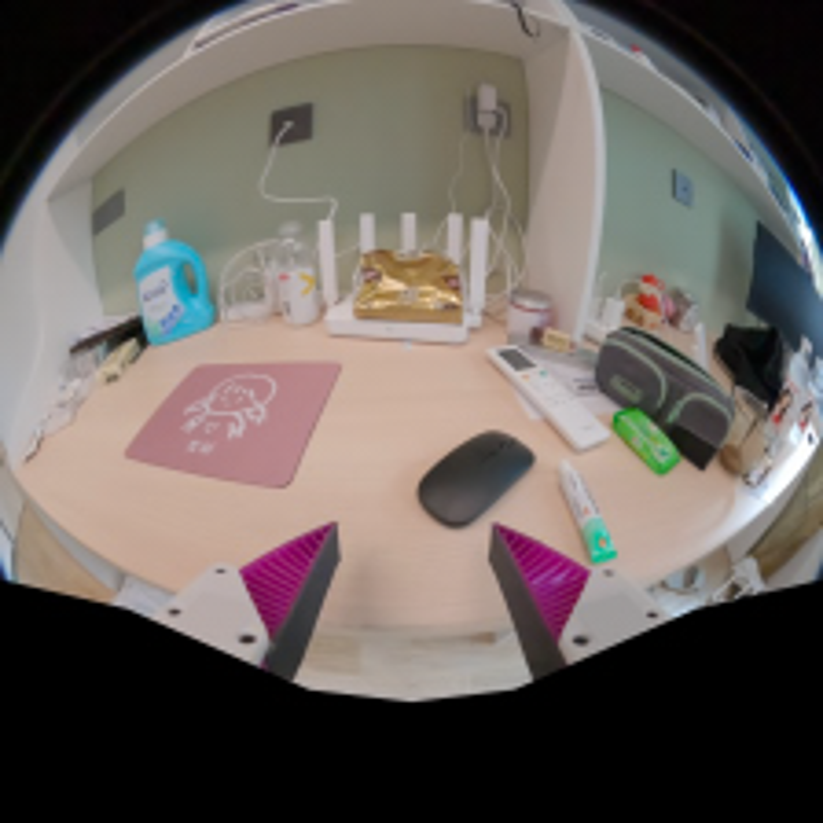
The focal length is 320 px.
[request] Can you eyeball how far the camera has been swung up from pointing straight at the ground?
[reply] about 51 degrees
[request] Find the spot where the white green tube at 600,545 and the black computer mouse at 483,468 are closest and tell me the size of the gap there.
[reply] about 2.6 centimetres
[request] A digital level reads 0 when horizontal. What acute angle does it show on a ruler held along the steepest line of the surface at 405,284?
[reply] about 58 degrees
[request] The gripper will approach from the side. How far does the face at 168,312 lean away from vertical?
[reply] about 1 degree
